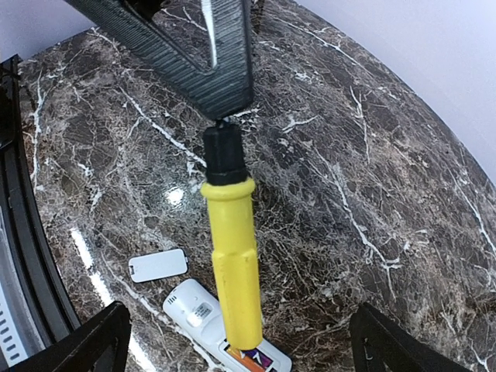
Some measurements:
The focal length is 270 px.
Q: distance from camera to the yellow screwdriver, in centimeters? Reply in plain English.
A: The yellow screwdriver sits about 8 centimeters away.
Q: What is the Euclidean distance between the white remote control at (190, 305) and the yellow screwdriver at (228, 189), in centimeters? Reply in plain English.
A: 19 centimeters
